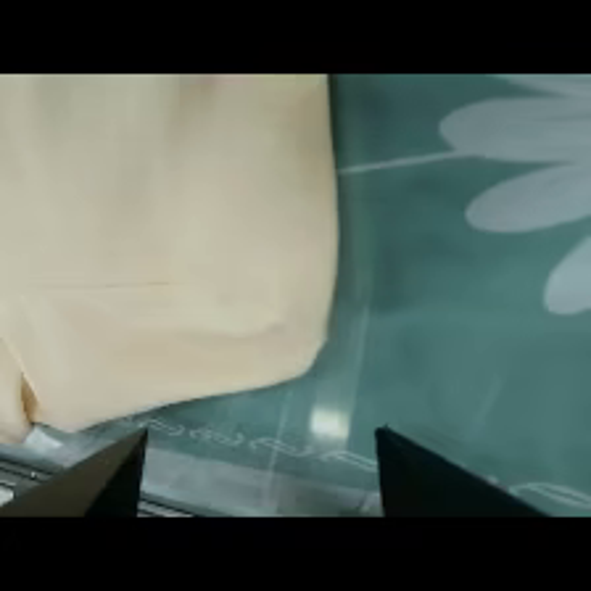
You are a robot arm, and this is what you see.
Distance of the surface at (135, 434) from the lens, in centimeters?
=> 18.6 centimeters.
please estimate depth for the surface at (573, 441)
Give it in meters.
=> 0.184 meters from the camera.
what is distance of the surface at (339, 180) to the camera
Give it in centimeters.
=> The depth is 15.6 centimeters.
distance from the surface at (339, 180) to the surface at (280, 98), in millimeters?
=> Somewhere around 25 millimeters.
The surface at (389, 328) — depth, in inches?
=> The depth is 7.3 inches.
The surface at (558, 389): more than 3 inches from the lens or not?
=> yes
